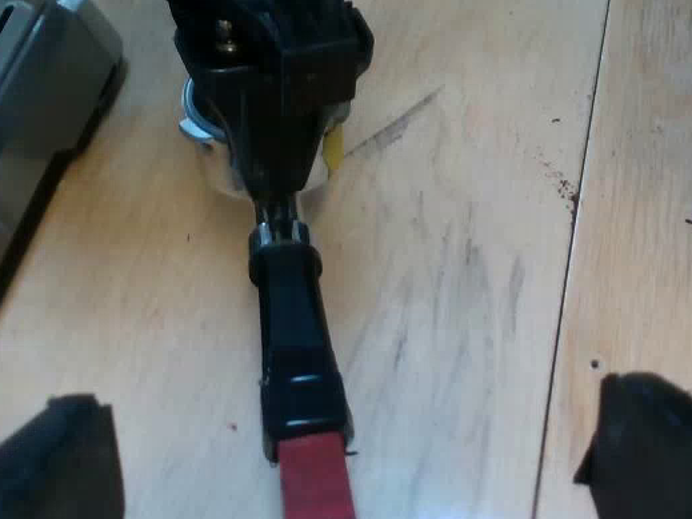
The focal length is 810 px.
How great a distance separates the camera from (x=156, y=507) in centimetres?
32.5

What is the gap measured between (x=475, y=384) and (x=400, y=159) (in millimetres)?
123

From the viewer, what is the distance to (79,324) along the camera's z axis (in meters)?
0.370

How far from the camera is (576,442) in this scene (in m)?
0.324

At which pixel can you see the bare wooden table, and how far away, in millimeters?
[470, 271], 367 millimeters

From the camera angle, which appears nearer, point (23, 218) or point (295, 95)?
point (295, 95)

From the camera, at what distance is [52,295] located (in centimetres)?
37.9

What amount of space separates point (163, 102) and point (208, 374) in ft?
0.532

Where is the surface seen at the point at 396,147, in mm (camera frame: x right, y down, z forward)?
(25, -56, 407)

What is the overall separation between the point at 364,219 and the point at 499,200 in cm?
6.4

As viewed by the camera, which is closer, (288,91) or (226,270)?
(288,91)

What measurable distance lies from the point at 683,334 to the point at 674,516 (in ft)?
0.878

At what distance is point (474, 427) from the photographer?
0.331m

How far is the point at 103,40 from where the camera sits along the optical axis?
1.365 ft

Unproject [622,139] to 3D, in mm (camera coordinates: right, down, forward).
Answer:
(133, -58, 396)

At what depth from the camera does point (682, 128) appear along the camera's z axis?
1.299 ft

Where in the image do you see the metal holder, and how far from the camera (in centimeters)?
(294, 324), 25.0 centimeters

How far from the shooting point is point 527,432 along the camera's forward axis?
0.328m

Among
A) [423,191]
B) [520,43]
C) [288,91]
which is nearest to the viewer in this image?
[288,91]

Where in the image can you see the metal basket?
(206,144)
